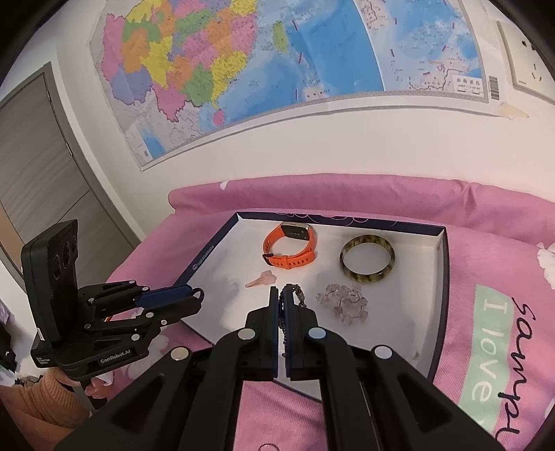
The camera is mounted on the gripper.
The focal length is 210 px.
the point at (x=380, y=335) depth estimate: 15.5 centimeters
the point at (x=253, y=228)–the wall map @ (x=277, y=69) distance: 24.1 centimeters
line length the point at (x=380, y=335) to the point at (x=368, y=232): 11.8 centimeters
